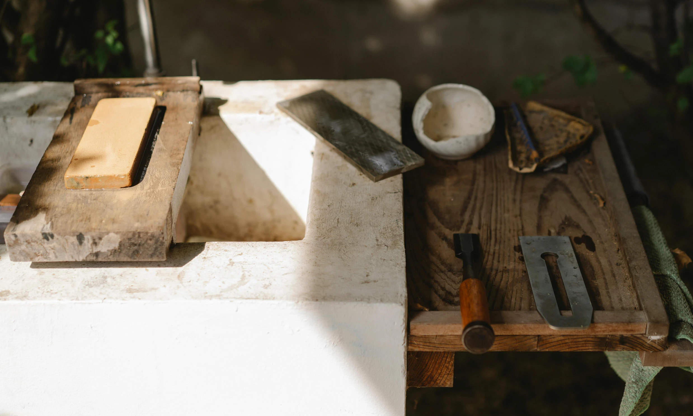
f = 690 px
I'd like the distance from the camera to the white ceramic bowl at (453, 120). Use mm. No need to be exact.
roughly 1075 millimeters
Less than 1000 millimeters from the camera: is that where the wooden workbench plank at (543, 342) is? Reply YES or NO.
YES
What's the z-distance of the spot at pixel (14, 256) from the camera, in mm? No need to be exact.
roughly 774 millimeters
Please report the distance between the lens and the wooden chisel at (473, 297). Use mm. No need to be exact.
roughly 778 millimeters
I'm checking: the spot at pixel (72, 344) further than 400 millimeters from the camera? Reply YES or NO.
YES
